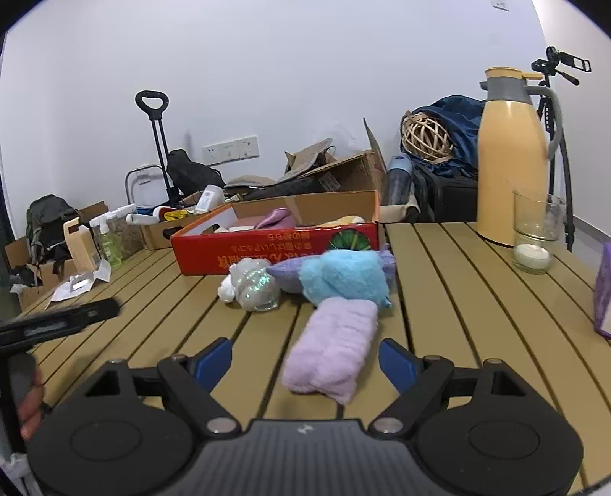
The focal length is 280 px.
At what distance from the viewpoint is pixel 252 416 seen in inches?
7.63

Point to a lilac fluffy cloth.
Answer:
(332, 347)

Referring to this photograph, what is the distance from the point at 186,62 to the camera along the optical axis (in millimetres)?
921

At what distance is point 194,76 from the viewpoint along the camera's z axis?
3.127ft

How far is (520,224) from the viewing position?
1.010ft

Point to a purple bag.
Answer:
(603,298)

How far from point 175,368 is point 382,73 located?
1.160 meters

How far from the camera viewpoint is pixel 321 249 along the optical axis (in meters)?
0.371

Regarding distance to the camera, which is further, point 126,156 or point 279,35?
point 126,156

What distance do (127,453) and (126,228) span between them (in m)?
0.736

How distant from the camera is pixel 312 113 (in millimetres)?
974

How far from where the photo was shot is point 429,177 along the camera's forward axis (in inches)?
22.14

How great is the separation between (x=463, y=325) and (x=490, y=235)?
25.3cm

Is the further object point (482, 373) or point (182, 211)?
point (182, 211)

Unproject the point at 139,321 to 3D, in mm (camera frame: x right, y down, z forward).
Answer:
(-230, 63, 340)

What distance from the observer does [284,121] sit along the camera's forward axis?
100.8 cm

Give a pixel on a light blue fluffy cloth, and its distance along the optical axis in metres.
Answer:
(344,279), 0.261 metres

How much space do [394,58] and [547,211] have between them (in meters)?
0.927

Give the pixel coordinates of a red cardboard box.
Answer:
(267, 248)

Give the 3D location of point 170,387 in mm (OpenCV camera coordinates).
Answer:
(-38, 31, 69)

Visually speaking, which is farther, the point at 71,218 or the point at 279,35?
the point at 71,218

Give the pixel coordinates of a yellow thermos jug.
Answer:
[512,160]

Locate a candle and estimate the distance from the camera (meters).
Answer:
(532, 257), 0.300 meters
